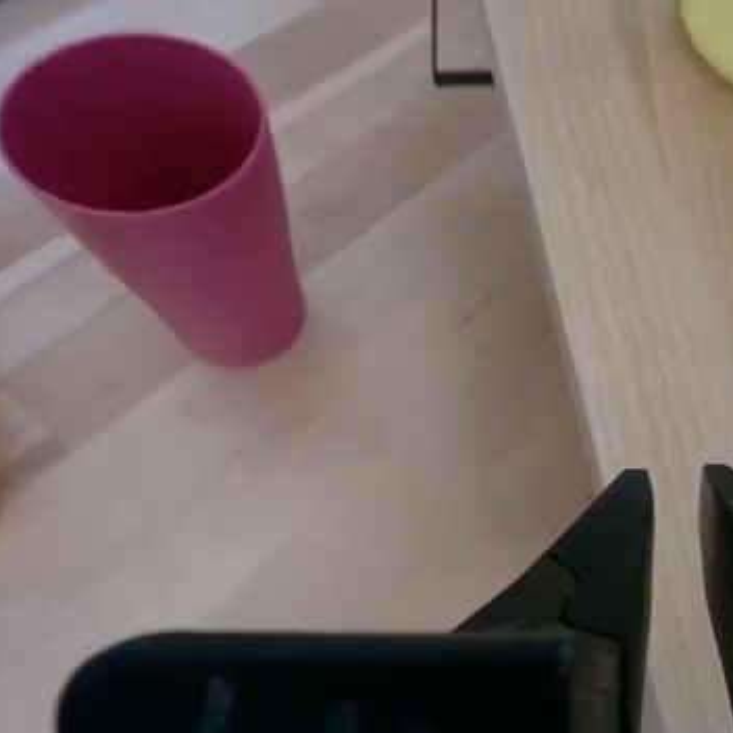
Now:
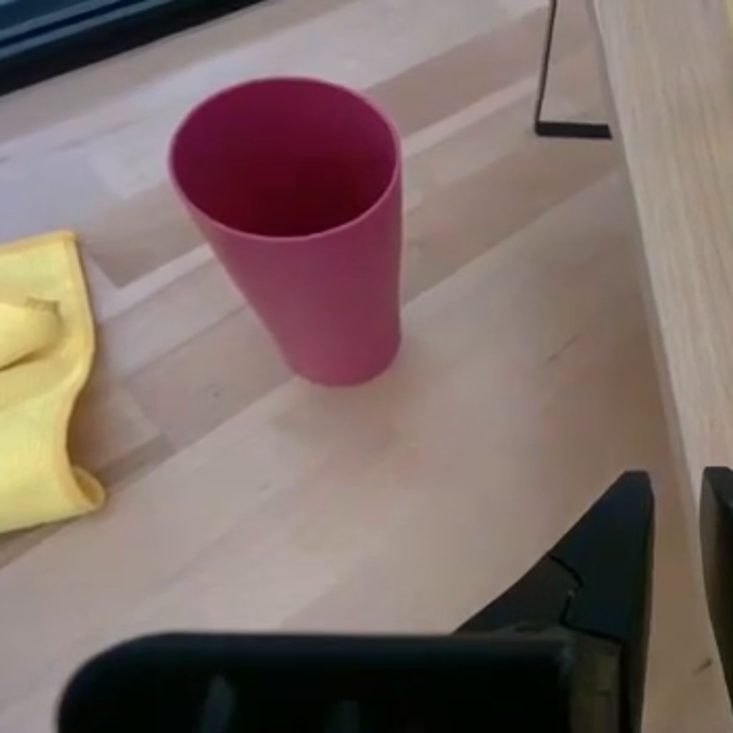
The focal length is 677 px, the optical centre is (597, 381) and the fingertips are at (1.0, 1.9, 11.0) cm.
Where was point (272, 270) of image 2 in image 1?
[140, 248]
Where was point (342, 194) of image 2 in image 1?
[215, 161]
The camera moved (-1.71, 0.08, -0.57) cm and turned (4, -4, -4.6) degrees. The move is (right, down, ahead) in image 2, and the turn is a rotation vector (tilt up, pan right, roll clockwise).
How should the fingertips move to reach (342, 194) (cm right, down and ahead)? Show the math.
Match in image 1: (215, 161)
Lens distortion: small
Without the rotation = (215, 161) rotated by (-4, 4, 4.6) degrees = (298, 192)
Shift in x = 298 − 342 = -44 px
Pixels from centre = 298 − 597 = -299 px
Depth = (focal length × move right − pixels from centre × move ahead) / shift = (677 × (-1.71) − (-299) × (-0.57)) / (-44) = (-1157.67 − 170.43) / (-44) = -1328.1 / (-44) = 30.2 cm
Right of the camera = (x − centre x) × depth / focal length = (342 − 597) × 30.2 / 677 = -11.4 cm
Down from the camera = (y − centre y) × depth / focal length = (194 − 381) × 30.2 / 677 = -8.3 cm
From the fingertips = (right, down, depth) − fingertips = (-11.4, -8.3, 30.2) − (1.0, 1.9, 11.0) = (-12.4, -10.2, 19.2) cm
Is that point where the fingertips would close? no
